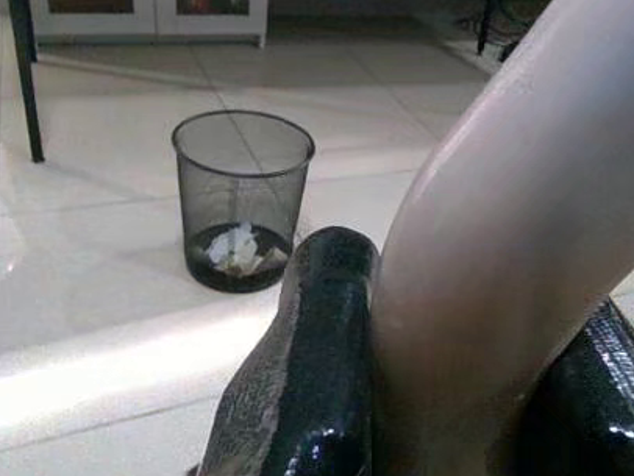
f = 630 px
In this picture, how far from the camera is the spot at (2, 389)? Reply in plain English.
The spot at (2, 389) lies at roughly 0.881 m from the camera.
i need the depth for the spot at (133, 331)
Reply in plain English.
Seen from the camera, the spot at (133, 331) lies at a depth of 0.969 m.
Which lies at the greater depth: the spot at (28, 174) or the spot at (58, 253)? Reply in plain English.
Given the spot at (28, 174) and the spot at (58, 253), the farther one from the lens is the spot at (28, 174).
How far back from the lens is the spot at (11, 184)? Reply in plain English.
From where the picture was taken, the spot at (11, 184) is about 1.243 m away.
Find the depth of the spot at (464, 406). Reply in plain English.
The scene depth at the spot at (464, 406) is 0.066 m.
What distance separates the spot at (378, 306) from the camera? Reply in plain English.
In this image, the depth of the spot at (378, 306) is roughly 0.068 m.
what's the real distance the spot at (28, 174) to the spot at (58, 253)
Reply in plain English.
The distance of the spot at (28, 174) from the spot at (58, 253) is about 0.267 m.
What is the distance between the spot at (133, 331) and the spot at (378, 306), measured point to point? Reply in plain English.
The real-world distance between the spot at (133, 331) and the spot at (378, 306) is approximately 0.950 m.
